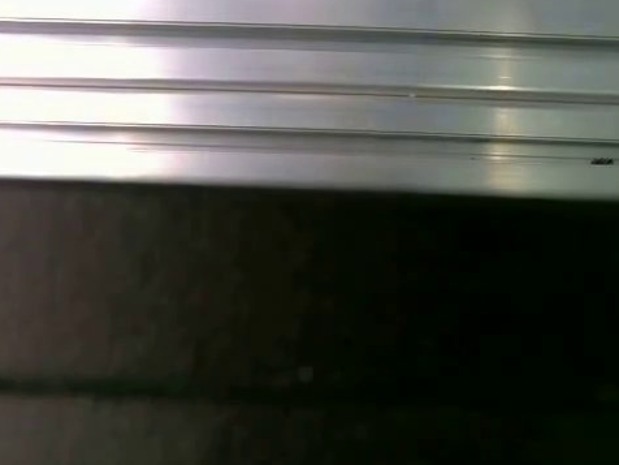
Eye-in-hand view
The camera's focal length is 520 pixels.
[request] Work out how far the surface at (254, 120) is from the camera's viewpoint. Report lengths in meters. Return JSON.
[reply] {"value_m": 0.200}
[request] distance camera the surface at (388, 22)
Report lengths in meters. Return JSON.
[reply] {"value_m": 0.196}
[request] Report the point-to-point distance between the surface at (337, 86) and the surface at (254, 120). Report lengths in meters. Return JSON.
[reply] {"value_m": 0.035}
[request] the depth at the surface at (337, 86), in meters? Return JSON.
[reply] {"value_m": 0.199}
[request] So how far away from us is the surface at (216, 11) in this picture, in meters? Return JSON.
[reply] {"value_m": 0.196}
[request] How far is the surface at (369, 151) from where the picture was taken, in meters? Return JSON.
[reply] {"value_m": 0.202}
